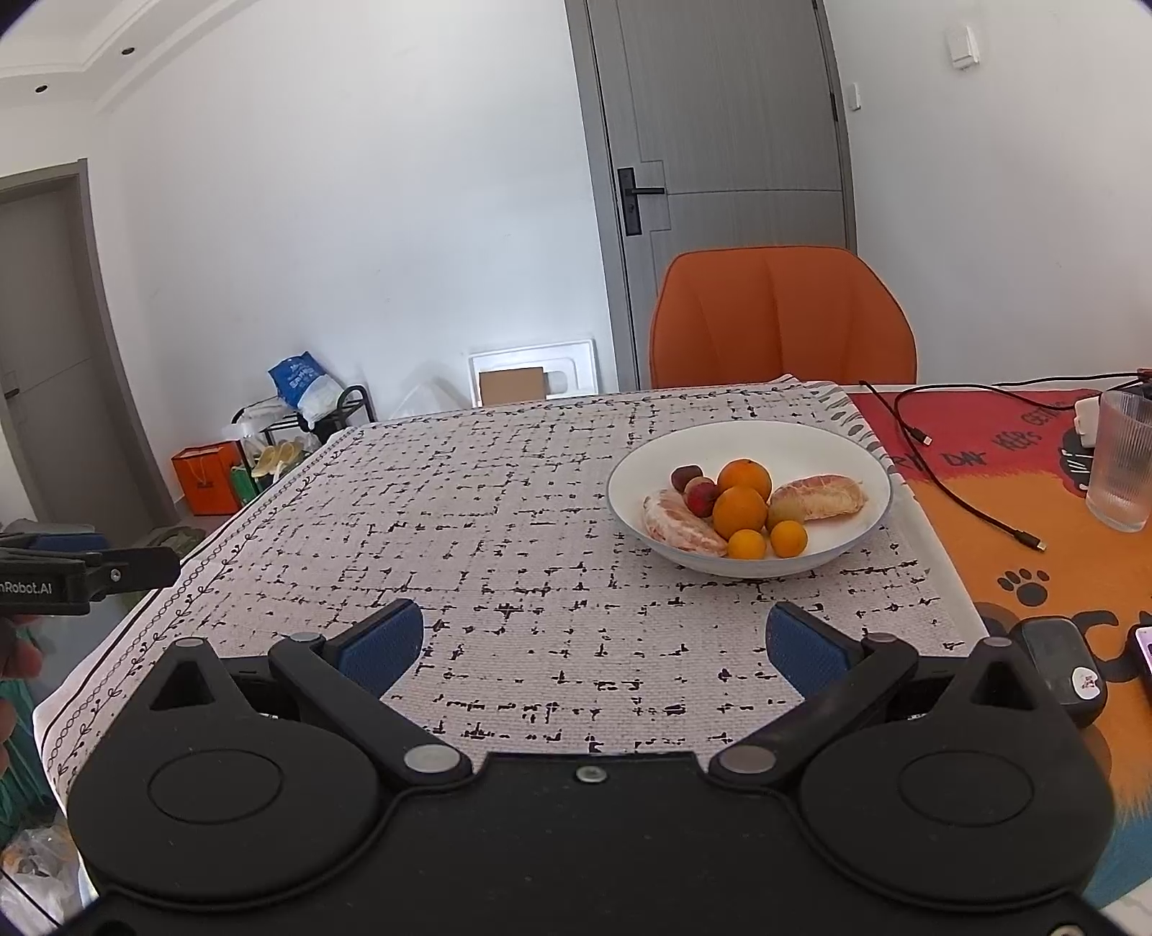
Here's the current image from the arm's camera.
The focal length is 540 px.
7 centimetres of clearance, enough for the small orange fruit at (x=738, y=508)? Yes.
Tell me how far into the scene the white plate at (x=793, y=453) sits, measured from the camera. 43.2 centimetres.
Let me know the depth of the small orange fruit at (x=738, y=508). 34.9 centimetres.
